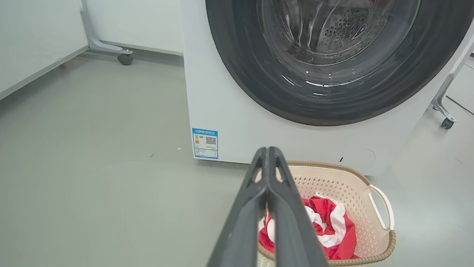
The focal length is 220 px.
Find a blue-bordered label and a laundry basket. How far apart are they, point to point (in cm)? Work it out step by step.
Blue-bordered label: at (205, 137), depth: about 62.1 cm
Laundry basket: at (332, 180), depth: about 57.1 cm
Difference across the image: about 36.0 cm
Depth difference = 62.1 - 57.1 = 5.0 cm
Straight-line distance = sqrt(difference across the image^2 + depth difference^2) = sqrt(36.0^2 + 5.0^2) = 36.3 cm
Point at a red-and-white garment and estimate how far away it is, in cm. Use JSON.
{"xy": [334, 227], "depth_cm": 54.1}
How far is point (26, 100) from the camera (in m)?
0.77
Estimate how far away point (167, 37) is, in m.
1.17
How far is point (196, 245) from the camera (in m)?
0.51
